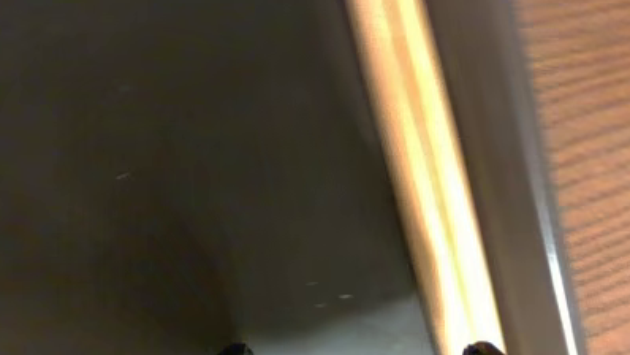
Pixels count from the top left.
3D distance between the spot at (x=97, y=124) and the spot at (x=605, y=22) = 114 millimeters
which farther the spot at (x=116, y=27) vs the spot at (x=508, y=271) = the spot at (x=508, y=271)
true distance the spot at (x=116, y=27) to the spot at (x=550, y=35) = 91 millimeters
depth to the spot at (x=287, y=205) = 101 millimeters
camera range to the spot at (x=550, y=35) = 115 millimeters
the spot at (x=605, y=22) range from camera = 118 millimeters
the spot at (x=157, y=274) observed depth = 97 millimeters
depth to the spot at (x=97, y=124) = 92 millimeters
